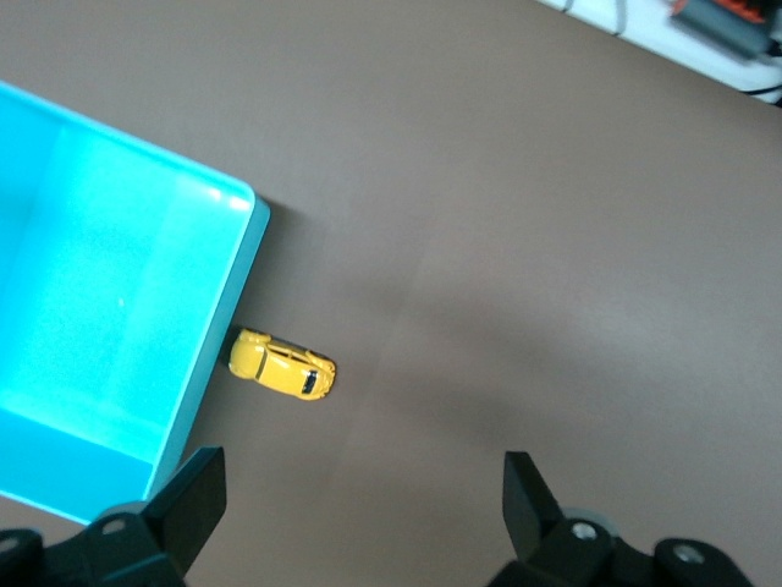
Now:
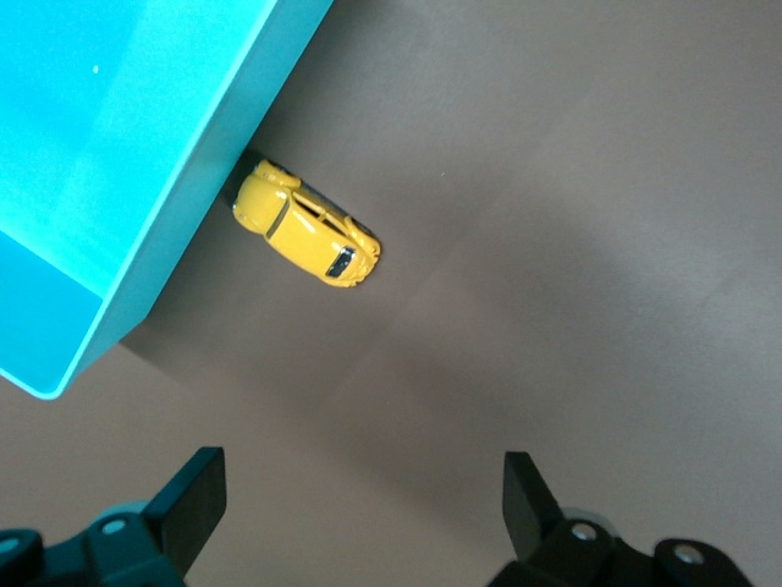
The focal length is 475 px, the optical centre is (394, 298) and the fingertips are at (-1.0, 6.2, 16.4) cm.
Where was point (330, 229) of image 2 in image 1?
[297, 362]
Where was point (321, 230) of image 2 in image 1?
[292, 364]
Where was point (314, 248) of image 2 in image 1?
[289, 377]
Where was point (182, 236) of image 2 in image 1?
[199, 393]
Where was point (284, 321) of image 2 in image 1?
[280, 436]
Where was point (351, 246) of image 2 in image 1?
[314, 369]
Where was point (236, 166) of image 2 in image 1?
[225, 338]
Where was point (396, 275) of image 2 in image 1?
[350, 381]
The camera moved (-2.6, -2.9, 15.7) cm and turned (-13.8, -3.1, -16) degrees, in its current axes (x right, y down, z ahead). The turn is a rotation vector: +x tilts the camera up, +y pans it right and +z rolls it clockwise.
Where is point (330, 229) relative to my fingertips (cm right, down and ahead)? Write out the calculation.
Match in image 1: (297, 362)
Lens distortion: small
With the camera's turn undone = (297, 362) rotated by (13.8, 3.1, 16) degrees = (325, 223)
Disparity in y = 223 - 229 = -6 px, too small to triangulate
Depth by eye ≈ 30.9 cm
Right of the camera = (x - centre x) · depth / focal length = (330 - 394) · 30.9 / 475 = -4.2 cm
Down from the camera = (y - centre y) · depth / focal length = (229 - 298) · 30.9 / 475 = -4.5 cm
From the fingertips = (right, down, depth) - fingertips = (-4.2, -4.5, 30.9) - (-1.0, 6.2, 16.4) = (-3.2, -10.7, 14.5) cm
If I closed now, would that point be between the fingertips? no
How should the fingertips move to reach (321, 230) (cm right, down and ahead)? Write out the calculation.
Match in image 1: (292, 364)
Lens distortion: small
With the camera's turn undone = (292, 364) rotated by (13.8, 3.1, 16) degrees = (320, 223)
Disparity in y = 223 - 230 = -7 px, too small to triangulate
Depth by eye ≈ 30.8 cm
Right of the camera = (x - centre x) · depth / focal length = (321 - 394) · 30.8 / 475 = -4.7 cm
Down from the camera = (y - centre y) · depth / focal length = (230 - 298) · 30.8 / 475 = -4.4 cm
From the fingertips = (right, down, depth) - fingertips = (-4.7, -4.4, 30.8) - (-1.0, 6.2, 16.4) = (-3.7, -10.6, 14.4) cm
If I closed now, would that point be between the fingertips? no
